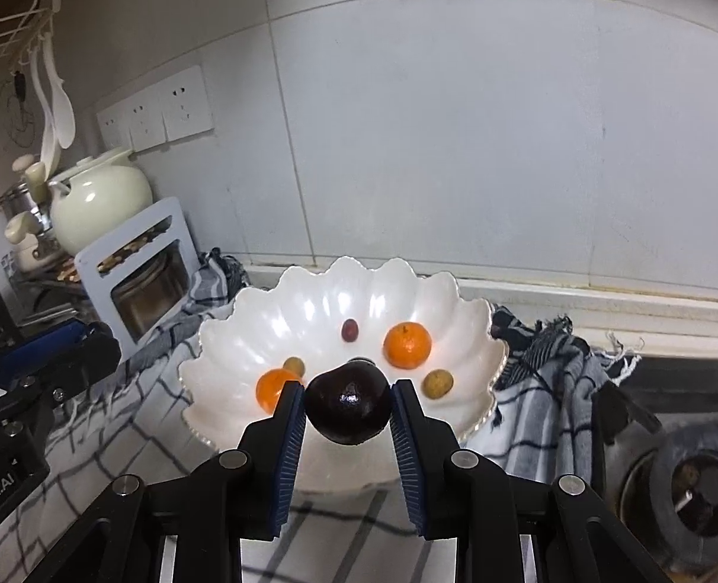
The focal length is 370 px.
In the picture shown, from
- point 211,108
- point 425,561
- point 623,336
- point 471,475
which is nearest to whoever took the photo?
point 471,475

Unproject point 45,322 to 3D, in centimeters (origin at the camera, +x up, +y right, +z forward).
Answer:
(-5.1, -51.6, 43.7)

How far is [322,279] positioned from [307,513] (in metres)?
0.26

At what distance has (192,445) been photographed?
300mm

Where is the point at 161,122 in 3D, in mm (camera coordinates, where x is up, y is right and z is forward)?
(237, -274, 415)

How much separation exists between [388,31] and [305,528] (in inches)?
17.16

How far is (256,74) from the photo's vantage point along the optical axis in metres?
0.35

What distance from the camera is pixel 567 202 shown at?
0.32 metres

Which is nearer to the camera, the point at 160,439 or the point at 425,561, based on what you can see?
the point at 425,561

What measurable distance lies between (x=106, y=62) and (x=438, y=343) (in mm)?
624

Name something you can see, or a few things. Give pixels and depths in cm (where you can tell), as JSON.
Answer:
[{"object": "dark plum", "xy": [349, 404], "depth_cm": 10.8}, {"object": "white scalloped bowl", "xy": [236, 335], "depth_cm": 36.4}, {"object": "gas burner", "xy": [698, 489]}]

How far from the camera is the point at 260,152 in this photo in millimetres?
407

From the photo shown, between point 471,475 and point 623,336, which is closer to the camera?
point 471,475

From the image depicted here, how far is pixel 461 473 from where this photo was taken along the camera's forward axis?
7.2cm

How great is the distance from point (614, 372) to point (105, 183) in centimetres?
62.1

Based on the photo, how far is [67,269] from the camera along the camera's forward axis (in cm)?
39.6

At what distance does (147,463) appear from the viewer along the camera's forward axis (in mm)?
280

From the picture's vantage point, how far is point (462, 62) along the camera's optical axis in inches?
11.16
